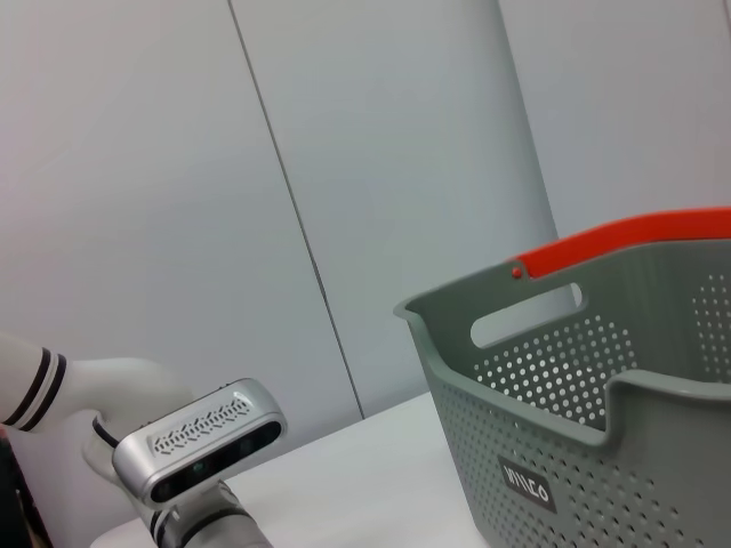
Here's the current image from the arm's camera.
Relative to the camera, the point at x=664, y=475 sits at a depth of 28.8 centimetres.
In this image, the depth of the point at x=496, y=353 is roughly 59.8 centimetres.
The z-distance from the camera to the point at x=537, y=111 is 90.3 centimetres.
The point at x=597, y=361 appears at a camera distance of 62.5 centimetres.
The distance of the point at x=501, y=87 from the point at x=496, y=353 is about 47.9 centimetres.
